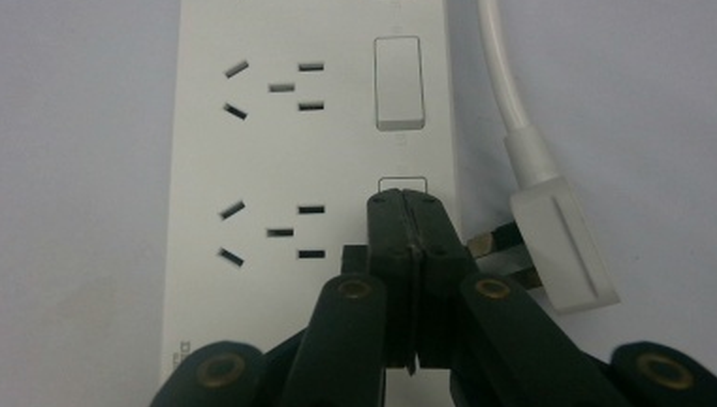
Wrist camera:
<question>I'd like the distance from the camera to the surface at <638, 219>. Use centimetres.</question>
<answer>About 13 cm.</answer>
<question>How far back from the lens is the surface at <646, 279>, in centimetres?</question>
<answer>I'd estimate 13 cm.</answer>
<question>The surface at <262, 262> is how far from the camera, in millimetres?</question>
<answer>Maybe 118 mm.</answer>
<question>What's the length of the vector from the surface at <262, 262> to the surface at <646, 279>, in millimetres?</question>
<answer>Straight line: 122 mm.</answer>
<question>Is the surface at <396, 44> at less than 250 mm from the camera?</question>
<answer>Yes.</answer>
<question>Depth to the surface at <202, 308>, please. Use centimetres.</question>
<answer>That's 11 cm.</answer>
